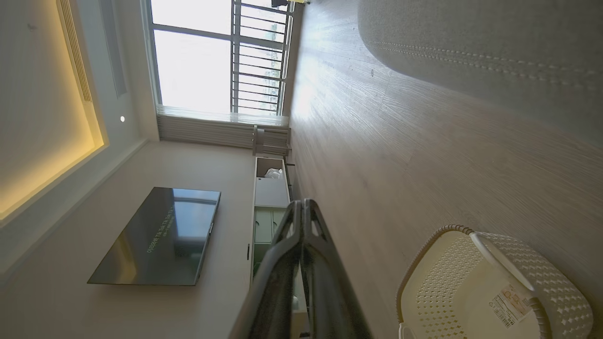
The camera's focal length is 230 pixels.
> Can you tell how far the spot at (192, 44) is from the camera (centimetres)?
313 cm
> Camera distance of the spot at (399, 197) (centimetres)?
80 cm
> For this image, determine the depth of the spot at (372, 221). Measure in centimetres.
98 cm
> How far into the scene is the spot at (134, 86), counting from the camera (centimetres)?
308 cm
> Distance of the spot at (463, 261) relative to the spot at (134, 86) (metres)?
3.90 m
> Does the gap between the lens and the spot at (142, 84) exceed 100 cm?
yes
